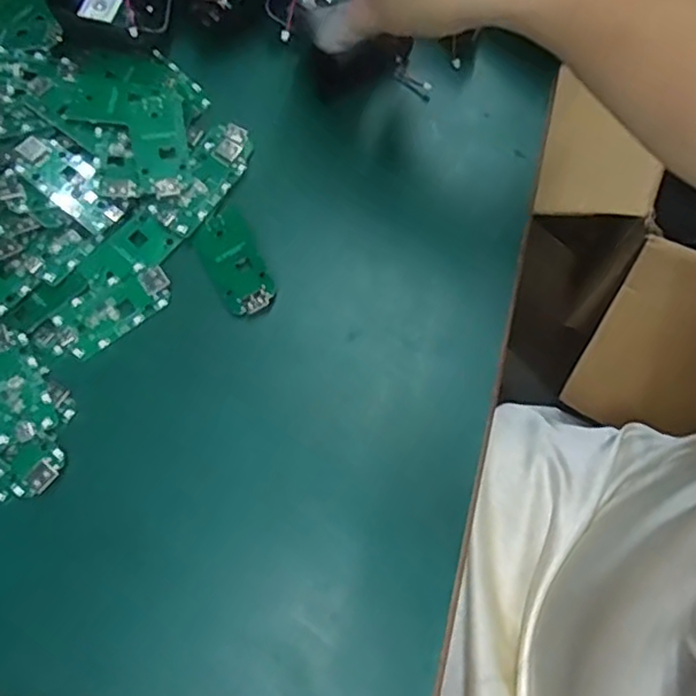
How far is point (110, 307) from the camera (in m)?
0.359
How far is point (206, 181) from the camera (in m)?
0.380
